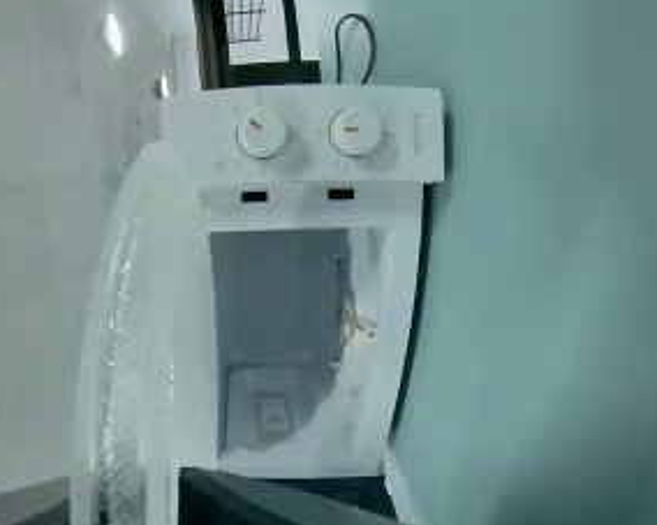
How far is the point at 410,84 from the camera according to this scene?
1.403ft

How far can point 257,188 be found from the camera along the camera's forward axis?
1.110 feet

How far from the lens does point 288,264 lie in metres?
0.644

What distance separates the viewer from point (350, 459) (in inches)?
17.08

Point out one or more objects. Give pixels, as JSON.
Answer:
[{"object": "plate", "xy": [126, 410]}]

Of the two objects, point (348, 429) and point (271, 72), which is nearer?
point (348, 429)

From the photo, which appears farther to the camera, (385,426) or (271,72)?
(271,72)

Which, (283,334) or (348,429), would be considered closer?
(348,429)

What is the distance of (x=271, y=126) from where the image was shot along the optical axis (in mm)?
285

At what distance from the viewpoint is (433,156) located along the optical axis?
0.340 metres

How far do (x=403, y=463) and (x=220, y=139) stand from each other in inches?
16.71

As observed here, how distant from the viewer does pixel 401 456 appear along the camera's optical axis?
433 mm

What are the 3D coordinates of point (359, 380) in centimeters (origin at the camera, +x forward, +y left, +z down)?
(46.0, -4.6, 14.9)

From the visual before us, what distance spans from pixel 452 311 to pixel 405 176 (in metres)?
0.135

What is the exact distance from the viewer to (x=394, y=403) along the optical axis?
428mm

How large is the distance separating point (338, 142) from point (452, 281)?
0.563ft

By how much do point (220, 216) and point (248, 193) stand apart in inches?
1.39

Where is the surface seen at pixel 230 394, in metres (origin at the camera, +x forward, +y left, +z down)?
(0.564, 0.157, 0.228)
